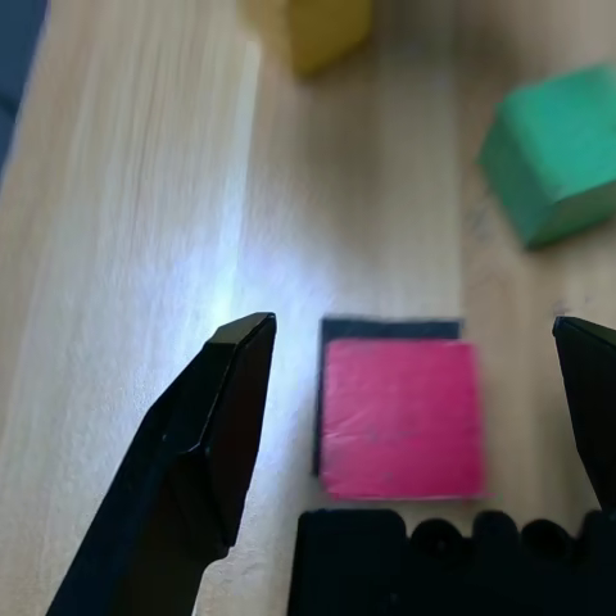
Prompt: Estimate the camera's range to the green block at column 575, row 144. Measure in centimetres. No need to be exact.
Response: 16

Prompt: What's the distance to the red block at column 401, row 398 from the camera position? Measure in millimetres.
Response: 133

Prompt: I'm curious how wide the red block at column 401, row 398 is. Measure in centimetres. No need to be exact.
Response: 4

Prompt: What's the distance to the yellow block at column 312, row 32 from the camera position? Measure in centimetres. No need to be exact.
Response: 19

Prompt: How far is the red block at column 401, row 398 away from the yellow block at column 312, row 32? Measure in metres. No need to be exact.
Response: 0.14

